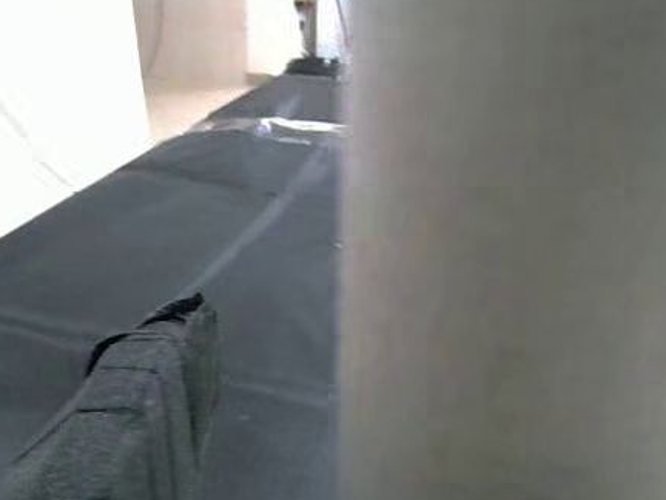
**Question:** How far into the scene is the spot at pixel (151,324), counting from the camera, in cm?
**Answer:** 9.2 cm

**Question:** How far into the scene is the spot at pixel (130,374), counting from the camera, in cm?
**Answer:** 7.4 cm

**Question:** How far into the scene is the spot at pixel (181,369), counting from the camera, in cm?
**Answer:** 8.0 cm

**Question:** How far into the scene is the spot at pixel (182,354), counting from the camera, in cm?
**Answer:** 8.2 cm

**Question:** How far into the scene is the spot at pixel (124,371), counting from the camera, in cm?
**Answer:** 7.4 cm

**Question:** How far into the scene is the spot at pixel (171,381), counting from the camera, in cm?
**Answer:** 7.7 cm

